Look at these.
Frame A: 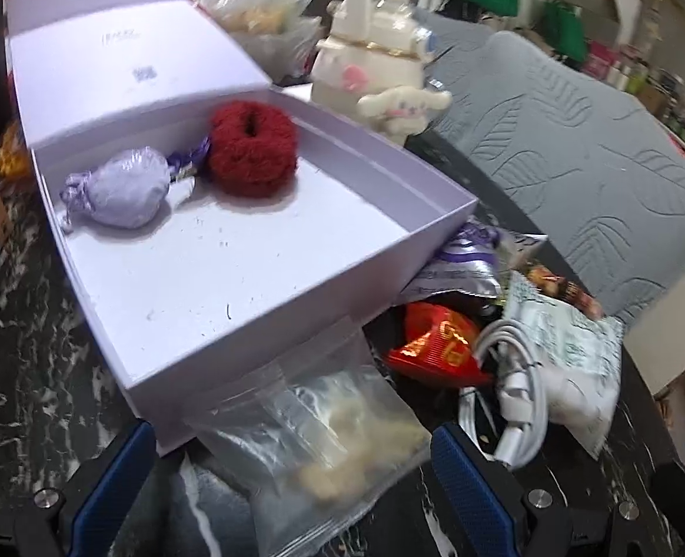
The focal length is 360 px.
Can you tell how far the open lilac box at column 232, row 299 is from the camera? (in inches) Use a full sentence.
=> The camera is 7.3 inches from the open lilac box at column 232, row 299.
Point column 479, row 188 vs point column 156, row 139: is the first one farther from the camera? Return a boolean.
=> True
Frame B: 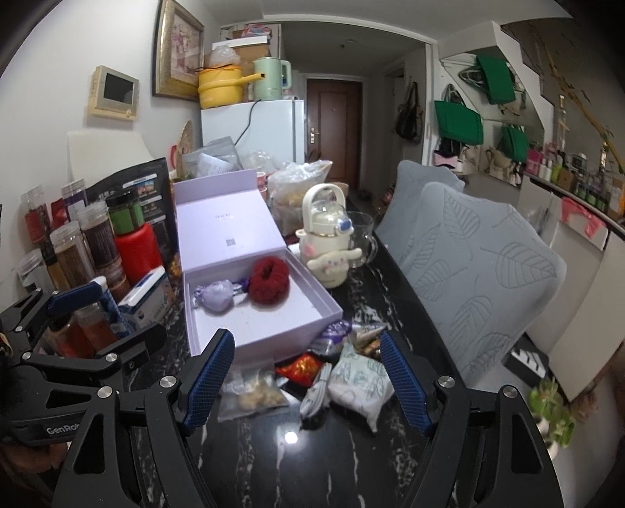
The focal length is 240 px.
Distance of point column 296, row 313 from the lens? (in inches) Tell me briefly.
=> Roughly 16.3 inches from the viewpoint.
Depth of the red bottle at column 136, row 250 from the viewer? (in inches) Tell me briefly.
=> The depth is 14.6 inches.
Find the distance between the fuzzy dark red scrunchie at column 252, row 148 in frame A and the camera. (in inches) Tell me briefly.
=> 9.0 inches, roughly.
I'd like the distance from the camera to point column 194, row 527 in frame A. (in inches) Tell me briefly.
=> 4.2 inches or so.
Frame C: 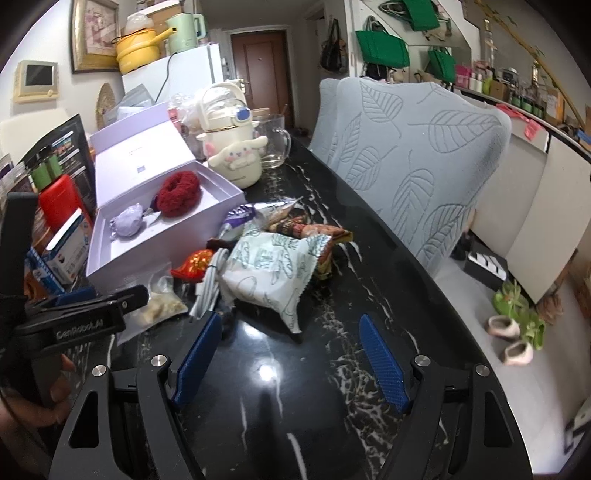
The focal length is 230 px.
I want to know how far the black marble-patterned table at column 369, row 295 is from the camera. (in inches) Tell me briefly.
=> Roughly 8.3 inches.
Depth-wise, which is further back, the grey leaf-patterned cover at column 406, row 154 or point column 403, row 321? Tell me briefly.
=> The grey leaf-patterned cover at column 406, row 154 is further.
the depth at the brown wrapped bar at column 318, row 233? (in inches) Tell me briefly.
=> Maybe 8.4 inches.
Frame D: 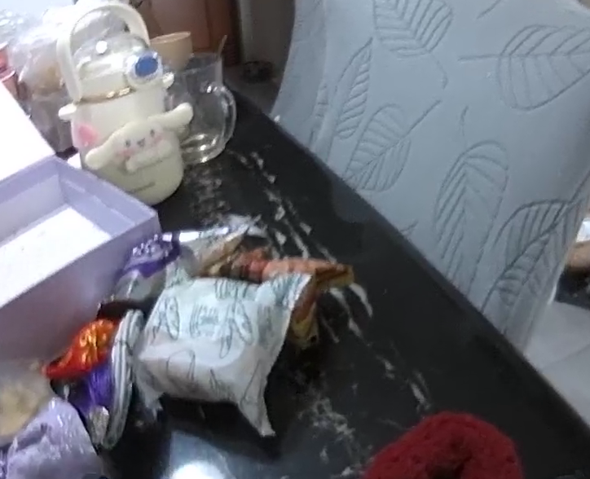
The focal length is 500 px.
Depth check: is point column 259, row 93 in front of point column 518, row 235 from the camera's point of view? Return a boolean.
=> False
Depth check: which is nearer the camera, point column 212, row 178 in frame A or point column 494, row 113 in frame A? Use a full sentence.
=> Point column 212, row 178 in frame A is the nearer one.
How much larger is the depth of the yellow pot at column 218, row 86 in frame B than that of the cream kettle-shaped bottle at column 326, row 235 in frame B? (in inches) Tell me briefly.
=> 15.9 inches more distance.
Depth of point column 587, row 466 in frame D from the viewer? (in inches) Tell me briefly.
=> Maybe 8.1 inches.
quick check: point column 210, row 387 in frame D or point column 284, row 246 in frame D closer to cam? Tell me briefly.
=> Going with point column 210, row 387 in frame D.
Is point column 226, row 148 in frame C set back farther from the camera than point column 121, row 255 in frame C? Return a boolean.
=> True
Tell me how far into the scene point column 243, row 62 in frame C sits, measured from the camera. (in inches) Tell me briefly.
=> It's roughly 105.4 inches from the lens.
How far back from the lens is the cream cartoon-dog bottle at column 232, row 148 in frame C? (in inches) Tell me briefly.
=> I'd say 12.4 inches.
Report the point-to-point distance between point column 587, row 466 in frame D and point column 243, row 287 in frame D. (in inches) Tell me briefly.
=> approx 8.3 inches
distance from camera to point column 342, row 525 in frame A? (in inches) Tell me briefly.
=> I'd say 4.8 inches.
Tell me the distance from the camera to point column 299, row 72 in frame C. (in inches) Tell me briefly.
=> 107.0 inches from the camera.
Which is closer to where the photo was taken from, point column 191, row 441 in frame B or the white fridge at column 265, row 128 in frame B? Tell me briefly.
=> Looks like point column 191, row 441 in frame B.
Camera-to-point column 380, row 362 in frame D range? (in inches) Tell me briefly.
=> Around 11.1 inches.
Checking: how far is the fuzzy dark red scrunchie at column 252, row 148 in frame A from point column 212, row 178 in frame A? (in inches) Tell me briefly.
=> Around 1.8 inches.
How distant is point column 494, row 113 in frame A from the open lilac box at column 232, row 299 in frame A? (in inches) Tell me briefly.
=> That's roughly 19.3 inches.
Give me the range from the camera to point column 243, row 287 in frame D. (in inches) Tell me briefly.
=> Roughly 10.8 inches from the viewpoint.
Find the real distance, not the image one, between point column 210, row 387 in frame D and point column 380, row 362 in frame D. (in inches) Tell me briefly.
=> ~4.1 inches
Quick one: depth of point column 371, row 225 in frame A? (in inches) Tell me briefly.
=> The depth is 10.3 inches.
